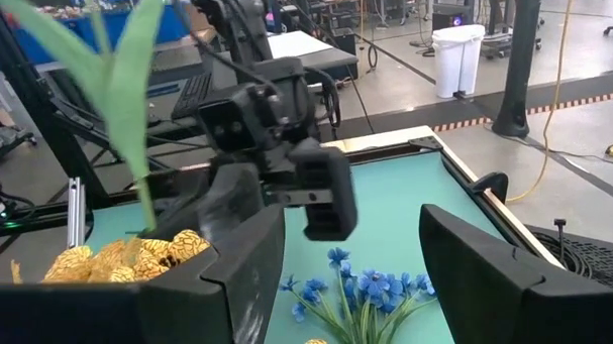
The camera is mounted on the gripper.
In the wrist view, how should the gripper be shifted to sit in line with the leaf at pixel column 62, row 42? Left by 13.8 cm, then up by 5.6 cm.
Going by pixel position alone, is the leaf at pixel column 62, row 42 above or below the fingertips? Above.
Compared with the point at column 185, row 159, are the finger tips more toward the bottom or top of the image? Bottom.
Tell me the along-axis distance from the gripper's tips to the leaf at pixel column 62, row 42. Approx. 7.2 cm.
